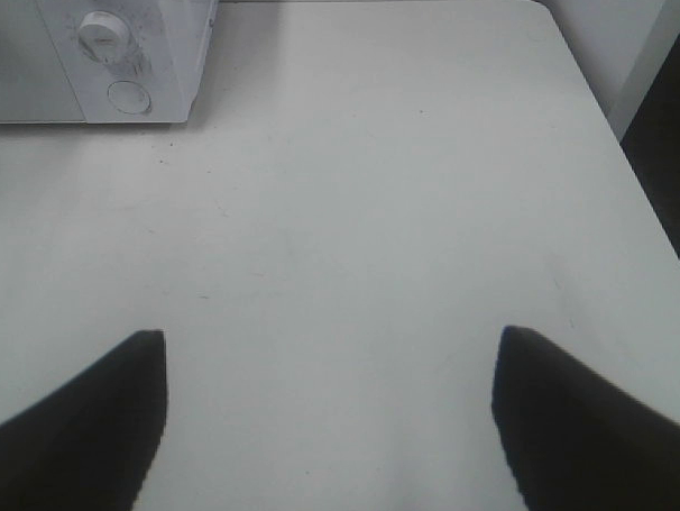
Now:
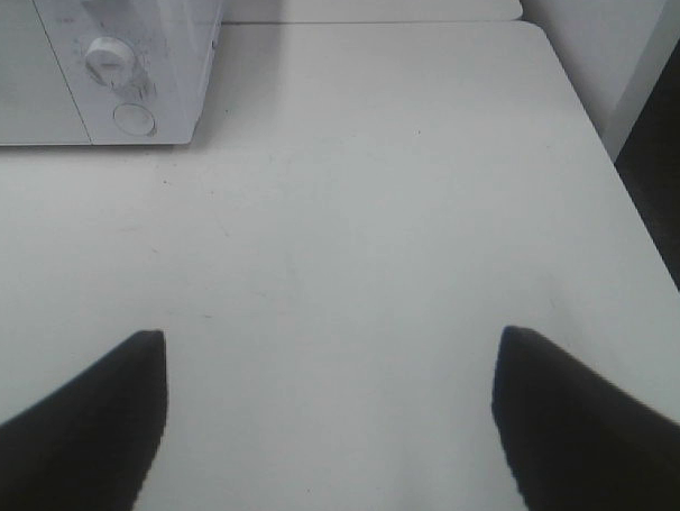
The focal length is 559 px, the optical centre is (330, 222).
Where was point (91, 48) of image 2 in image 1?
[84, 23]
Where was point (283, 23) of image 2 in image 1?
[282, 0]
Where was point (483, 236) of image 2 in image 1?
[485, 218]
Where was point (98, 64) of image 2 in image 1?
[91, 39]
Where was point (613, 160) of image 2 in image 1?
[618, 141]
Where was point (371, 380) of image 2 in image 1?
[370, 362]
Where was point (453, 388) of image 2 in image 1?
[454, 370]
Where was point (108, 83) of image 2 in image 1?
[101, 59]
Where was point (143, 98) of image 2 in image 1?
[137, 75]
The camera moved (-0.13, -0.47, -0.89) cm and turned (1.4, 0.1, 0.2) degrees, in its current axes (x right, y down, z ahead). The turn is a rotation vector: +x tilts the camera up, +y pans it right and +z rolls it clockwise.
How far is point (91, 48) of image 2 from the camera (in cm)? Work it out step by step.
Same point in image 1: (84, 23)
Lens distortion: small
With the camera's turn undone = (84, 23) rotated by (-1.4, -0.1, -0.2) degrees = (84, 39)
Parallax in y = 39 - 48 = -9 px, too small to triangulate
Depth by eye ≈ 44.1 cm
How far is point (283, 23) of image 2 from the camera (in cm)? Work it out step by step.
Same point in image 1: (282, 0)
Lens distortion: small
With the camera's turn undone = (282, 0) rotated by (-1.4, -0.1, -0.2) degrees = (281, 16)
Parallax in y = 16 - 23 = -7 px, too small to triangulate
Depth by eye ≈ 70.6 cm
